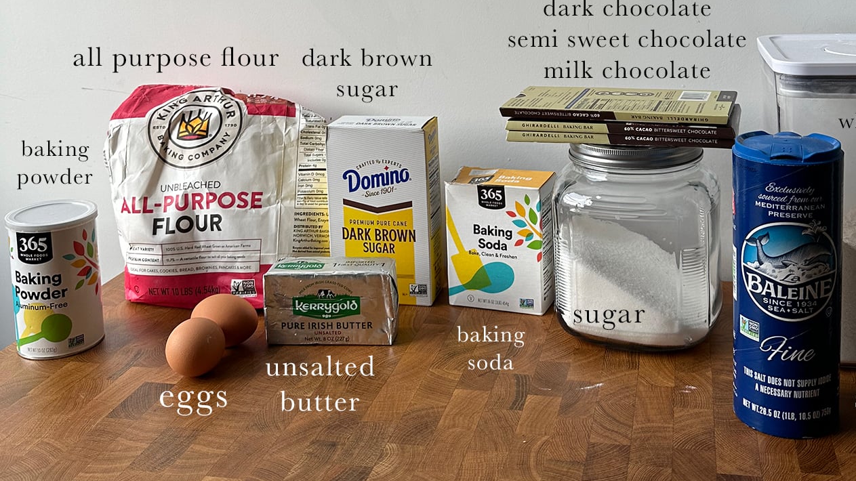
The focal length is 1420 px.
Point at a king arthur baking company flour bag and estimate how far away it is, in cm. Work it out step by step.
Position in the image: (211, 190)
Edge pixels: (122, 242), (322, 125)
Apparent size = sqrt((322 - 122)**2 + (242 - 125)**2) = 232 px
Actual size ~ 19.2 cm
Distance from the camera = focal length * actual size / apparent size = 1420 * 19.2 / 232 = 117.5 cm
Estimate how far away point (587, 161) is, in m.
1.060
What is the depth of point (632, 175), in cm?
105.9
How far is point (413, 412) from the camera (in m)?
0.964
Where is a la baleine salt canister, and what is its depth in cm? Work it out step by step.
Position in the image: (786, 281)
Edge pixels: (786, 132), (789, 435)
Apparent size = sqrt((789 - 786)**2 + (435 - 132)**2) = 303 px
Actual size ~ 19.4 cm
Distance from the camera = focal length * actual size / apparent size = 1420 * 19.4 / 303 = 90.9 cm
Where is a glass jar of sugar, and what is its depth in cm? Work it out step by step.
Position in the image: (636, 246)
Edge pixels: (627, 145), (646, 346)
Apparent size = sqrt((646 - 627)**2 + (346 - 145)**2) = 202 px
Actual size ~ 14.8 cm
Distance from the camera = focal length * actual size / apparent size = 1420 * 14.8 / 202 = 104.0 cm
